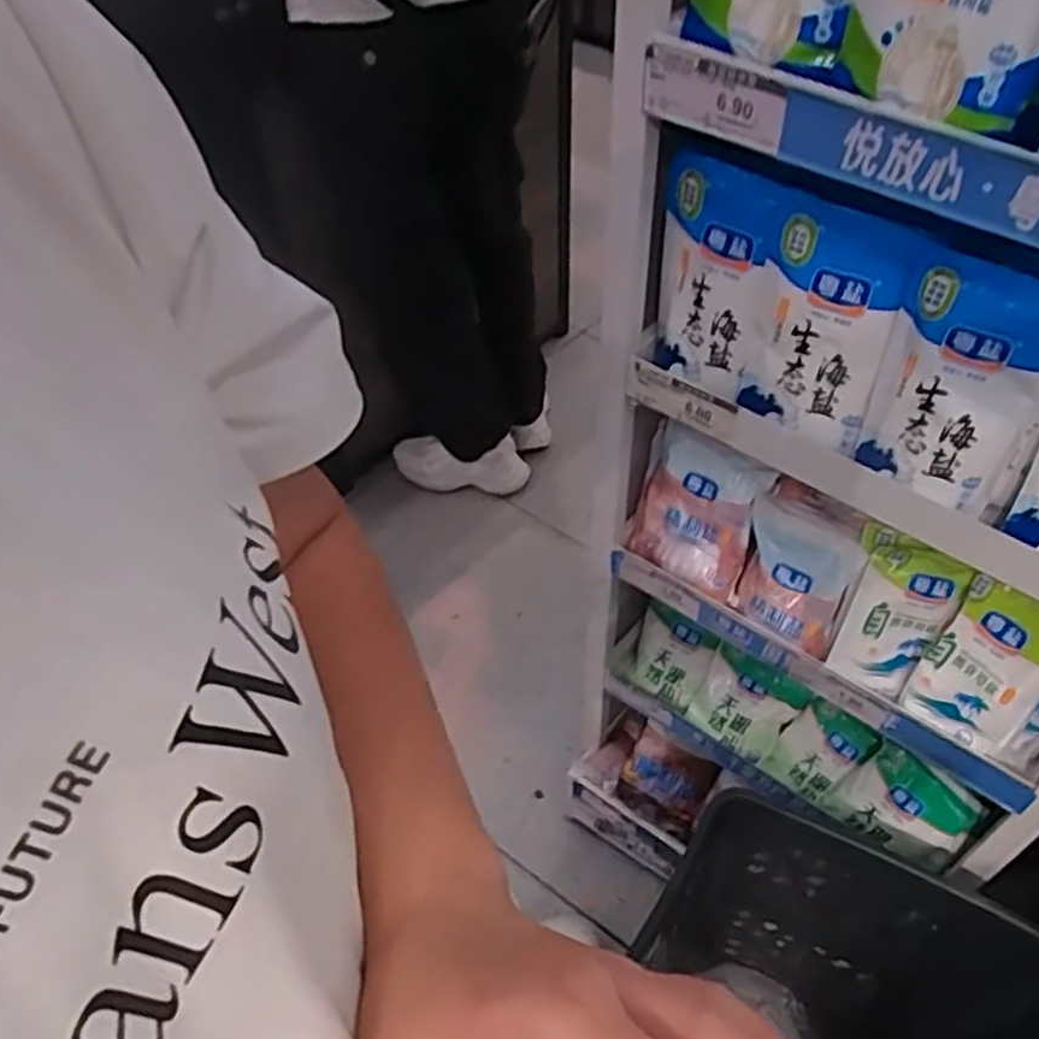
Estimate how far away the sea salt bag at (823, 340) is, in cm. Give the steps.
Endpoints: (865, 213), (784, 426)
True span ≈ 16.9 cm
Span in pixels = √((865 − 784)² + (426 − 213)²) = 228 px
Focal length ≈ 840 px
Depth = focal length × true span / span in pixels = 840 × 16.9 / 228 = 62.3 cm
